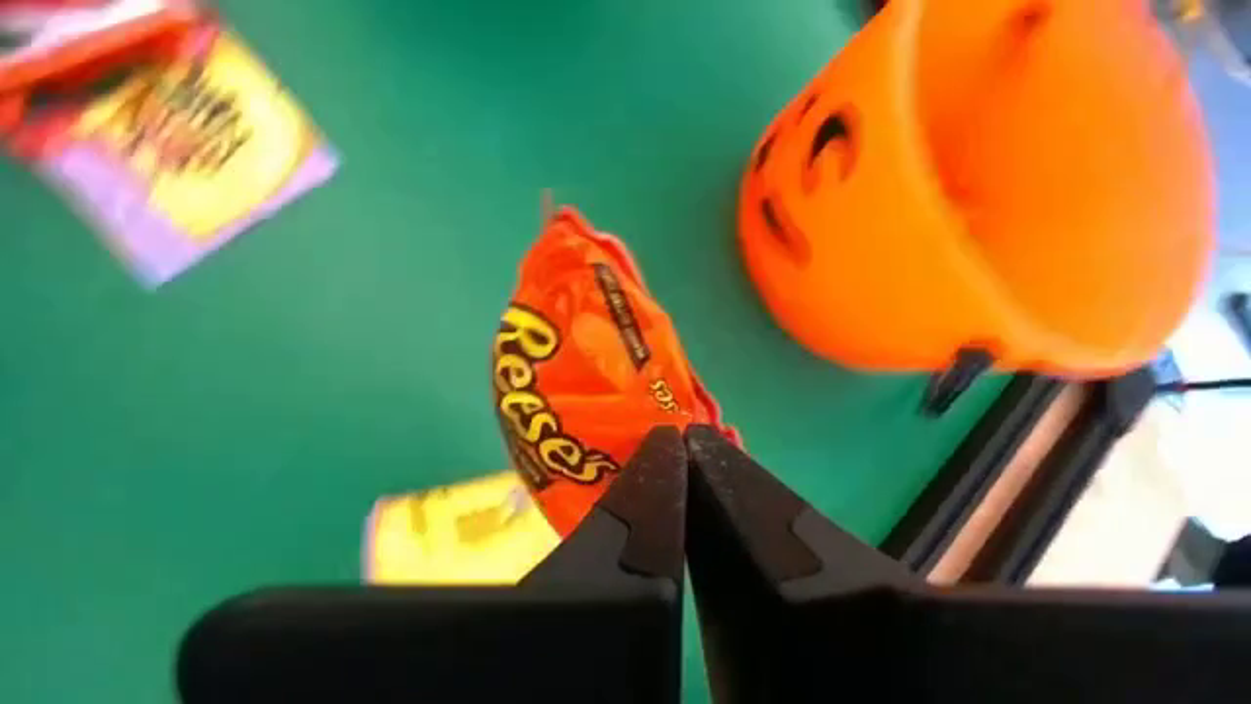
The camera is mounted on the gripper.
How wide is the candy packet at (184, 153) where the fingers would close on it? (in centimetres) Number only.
8.7
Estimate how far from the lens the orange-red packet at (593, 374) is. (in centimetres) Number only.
12.6
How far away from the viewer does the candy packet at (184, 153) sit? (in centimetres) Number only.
23.8
